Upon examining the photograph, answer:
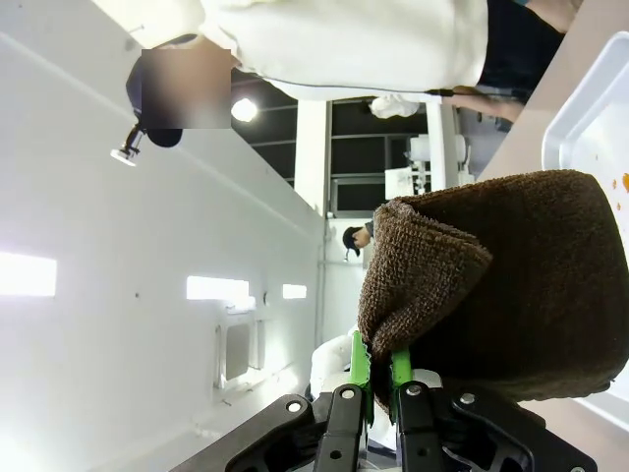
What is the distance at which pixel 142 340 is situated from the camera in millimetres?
2067

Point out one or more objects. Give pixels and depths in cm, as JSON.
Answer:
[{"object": "brown towel cloth", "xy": [501, 285], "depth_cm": 12.7}]

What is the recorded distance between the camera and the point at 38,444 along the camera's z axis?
45.74 inches

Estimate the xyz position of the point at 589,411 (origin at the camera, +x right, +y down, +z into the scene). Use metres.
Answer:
(0.330, 0.194, 0.296)

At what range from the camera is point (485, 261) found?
0.11 metres

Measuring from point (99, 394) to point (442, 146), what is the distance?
7.905 feet

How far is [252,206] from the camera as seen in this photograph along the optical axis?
12.301 feet

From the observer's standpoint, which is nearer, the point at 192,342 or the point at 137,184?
the point at 137,184

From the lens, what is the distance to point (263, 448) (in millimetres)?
87

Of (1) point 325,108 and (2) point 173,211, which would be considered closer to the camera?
(2) point 173,211

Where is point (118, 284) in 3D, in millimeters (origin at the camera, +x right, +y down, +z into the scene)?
(-1113, 218, 1889)

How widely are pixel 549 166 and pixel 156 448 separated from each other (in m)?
2.60

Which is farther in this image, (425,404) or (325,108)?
(325,108)

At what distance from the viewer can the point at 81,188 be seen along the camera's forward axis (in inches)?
63.07

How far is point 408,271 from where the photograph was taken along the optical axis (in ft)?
0.40

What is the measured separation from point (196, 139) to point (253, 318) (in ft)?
6.22

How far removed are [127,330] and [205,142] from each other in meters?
1.67

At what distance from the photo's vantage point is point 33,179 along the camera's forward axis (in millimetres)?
1298
